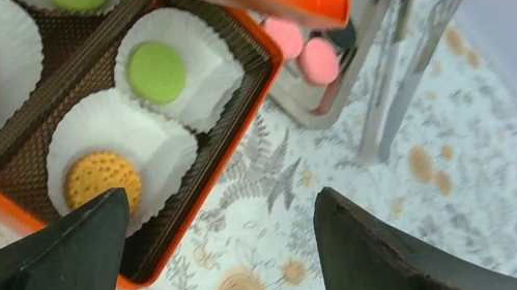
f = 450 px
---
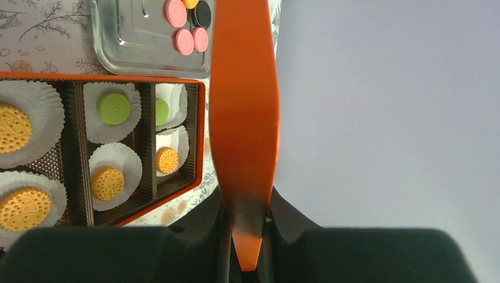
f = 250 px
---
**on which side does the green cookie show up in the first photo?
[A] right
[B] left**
B

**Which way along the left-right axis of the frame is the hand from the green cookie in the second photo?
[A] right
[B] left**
A

